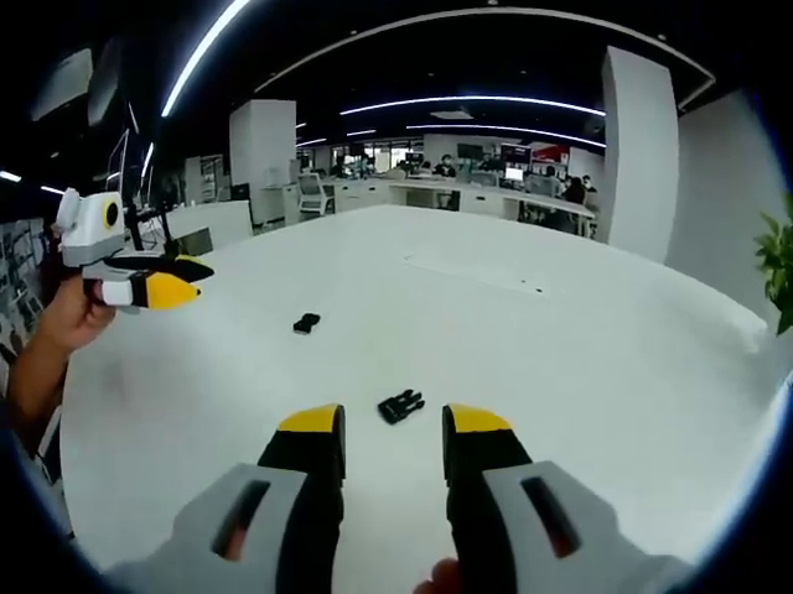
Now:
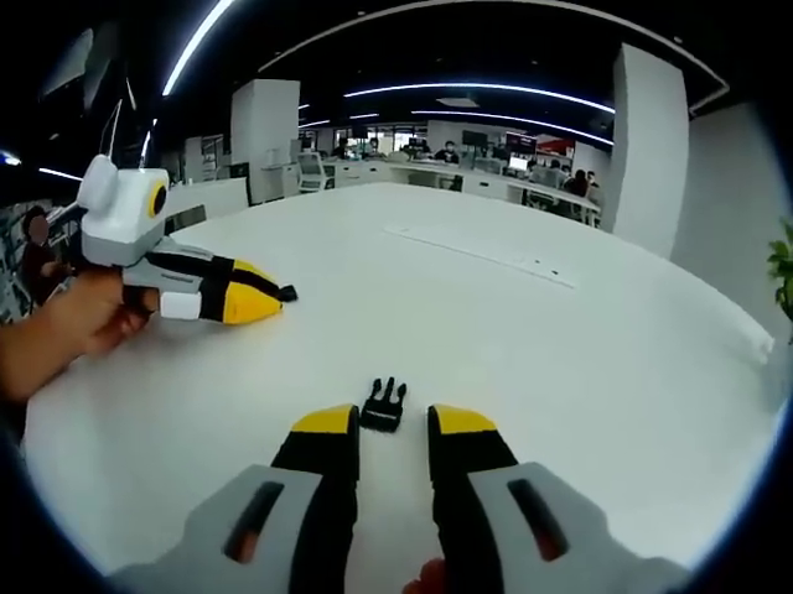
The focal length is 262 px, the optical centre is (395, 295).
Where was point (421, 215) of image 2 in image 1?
[420, 240]
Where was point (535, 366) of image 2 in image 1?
[517, 374]
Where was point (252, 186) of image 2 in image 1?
[253, 207]
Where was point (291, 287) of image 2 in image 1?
[312, 315]
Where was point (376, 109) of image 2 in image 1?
[372, 125]
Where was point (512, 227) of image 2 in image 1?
[505, 245]
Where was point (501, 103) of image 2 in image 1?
[494, 113]
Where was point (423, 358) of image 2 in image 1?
[423, 371]
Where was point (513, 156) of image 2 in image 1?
[509, 166]
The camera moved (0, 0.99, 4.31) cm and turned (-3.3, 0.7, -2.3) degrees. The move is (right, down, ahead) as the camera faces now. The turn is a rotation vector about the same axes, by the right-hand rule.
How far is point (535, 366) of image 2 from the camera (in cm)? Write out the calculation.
Same point in image 1: (517, 374)
Lens distortion: too large to triangulate
Depth ≈ 16.0 cm
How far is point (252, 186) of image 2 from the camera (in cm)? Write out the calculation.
Same point in image 1: (253, 207)
Lens distortion: too large to triangulate
Depth ≈ 379.1 cm
